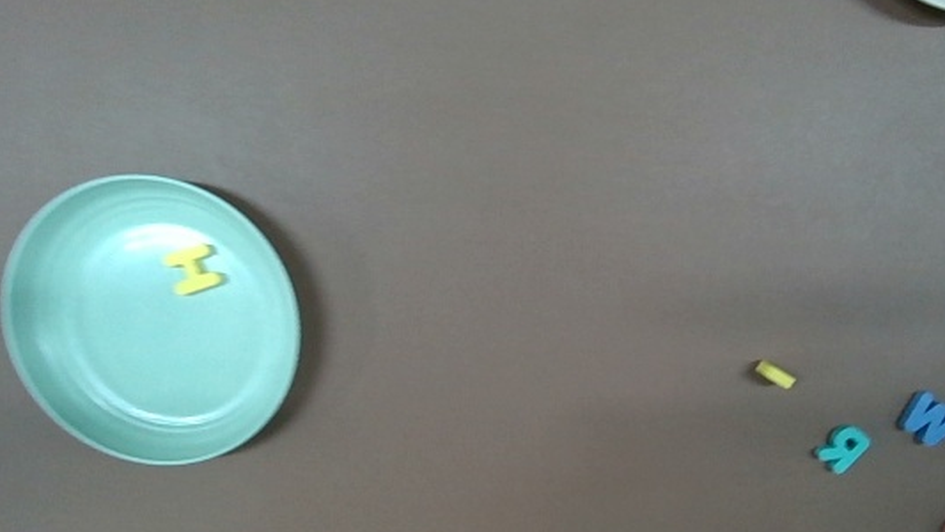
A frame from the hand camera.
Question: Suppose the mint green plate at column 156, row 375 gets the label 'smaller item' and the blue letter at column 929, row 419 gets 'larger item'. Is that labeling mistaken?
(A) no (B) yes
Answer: (B) yes

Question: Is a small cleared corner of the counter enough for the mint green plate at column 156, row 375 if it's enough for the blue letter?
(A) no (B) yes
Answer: (A) no

